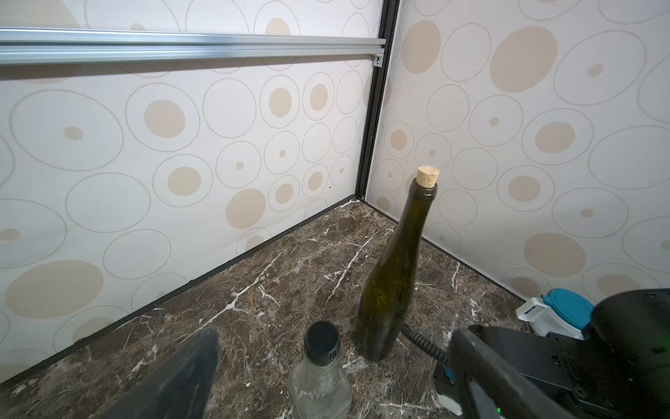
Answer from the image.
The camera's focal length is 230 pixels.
- which way to nudge the arm for the cork at (426, 173), left or right
1: right 2: left
- 1
- which way to nudge the arm for the dark green corked wine bottle at (389, 284), left or right
1: right 2: left
- 1
- how much further forward from fingertips to the dark green corked wine bottle at (389, 284)
1: 353 millimetres 2: 182 millimetres 3: 683 millimetres
- 2
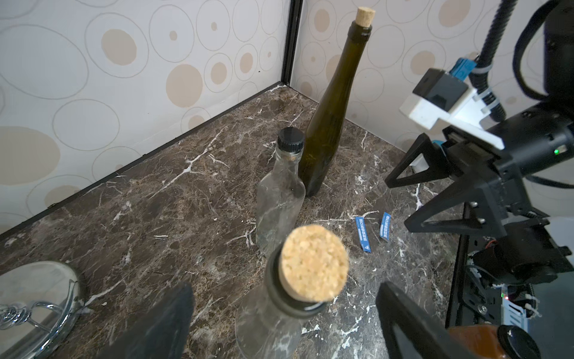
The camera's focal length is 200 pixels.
- which way to nudge the arm for the dark green corked wine bottle at (326, 125), left or right
1: left 2: right
- 2
- how much further forward from fingertips to the dark green corked wine bottle at (326, 125)
1: 290 millimetres 2: 138 millimetres
- 1
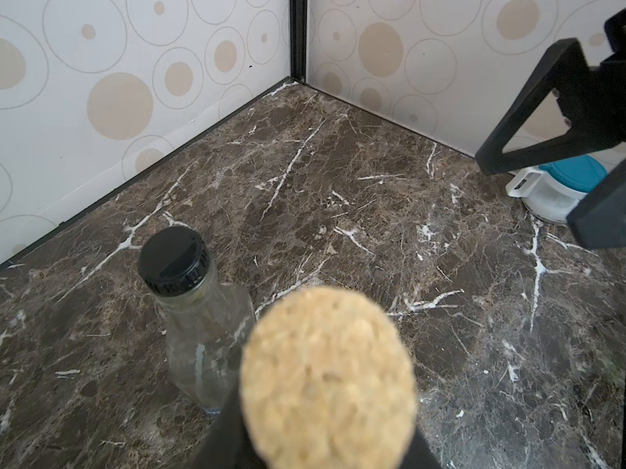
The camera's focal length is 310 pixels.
- which way to nudge the arm for the black cap at (174, 258), left or right
1: left 2: right
- 1
- how much further forward from fingertips to the bottle at (205, 308)
1: 157 millimetres 2: 53 millimetres 3: 91 millimetres 4: 270 millimetres
- 2
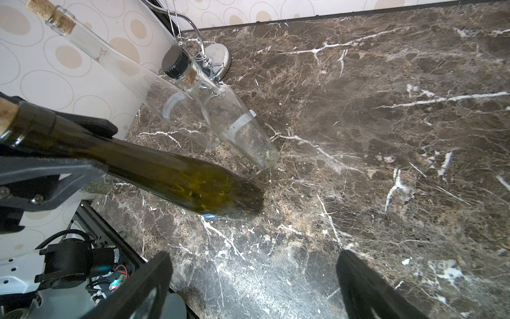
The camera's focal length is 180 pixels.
- which way to nudge the arm for the black cap at (176, 60), left or right
1: right 2: left
- 2
- how much further forward from fingertips to the bottle at (234, 125)
1: 378 millimetres 2: 1773 millimetres 3: 819 millimetres 4: 175 millimetres
- 4
